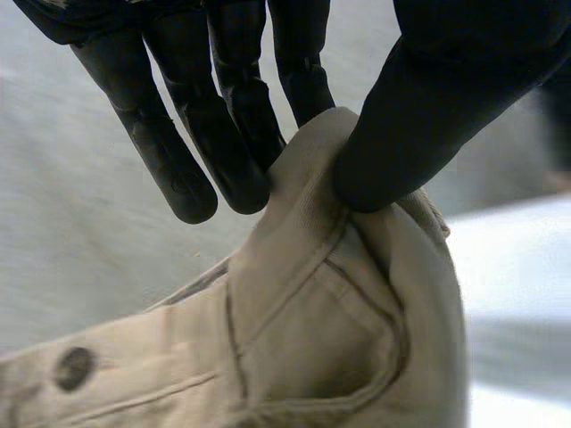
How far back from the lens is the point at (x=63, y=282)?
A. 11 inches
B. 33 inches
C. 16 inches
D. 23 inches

D.

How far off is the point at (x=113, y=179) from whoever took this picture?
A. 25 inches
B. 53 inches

A.

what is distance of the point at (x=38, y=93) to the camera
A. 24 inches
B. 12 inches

A.

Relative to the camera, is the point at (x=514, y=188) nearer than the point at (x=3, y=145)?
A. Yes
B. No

B.

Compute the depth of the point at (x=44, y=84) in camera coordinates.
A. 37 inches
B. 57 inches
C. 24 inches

C.

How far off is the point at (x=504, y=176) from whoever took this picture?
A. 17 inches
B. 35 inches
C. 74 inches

B.

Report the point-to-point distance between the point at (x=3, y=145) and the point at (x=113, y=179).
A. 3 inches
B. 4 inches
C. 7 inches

C.

